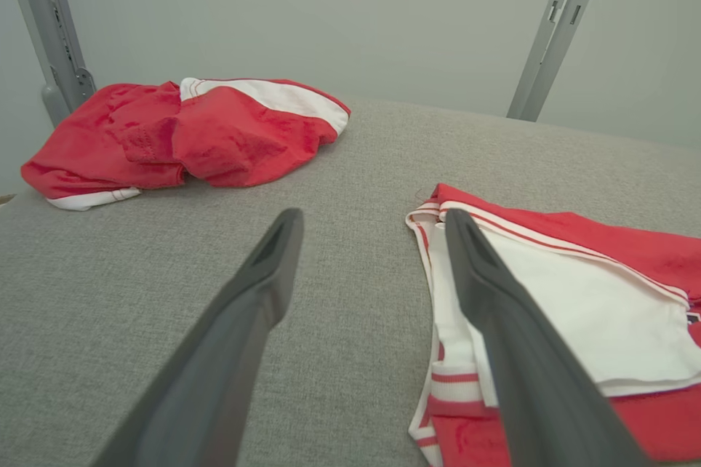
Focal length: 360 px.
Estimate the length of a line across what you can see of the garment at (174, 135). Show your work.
Actual size ≈ 27.7 cm
Edge pixels: (33, 157), (349, 110)
Apparent size = sqrt((349 - 33)^2 + (157 - 110)^2) = 319 px
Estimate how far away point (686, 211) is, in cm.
33.5
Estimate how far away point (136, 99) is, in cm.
36.8
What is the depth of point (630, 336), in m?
0.192
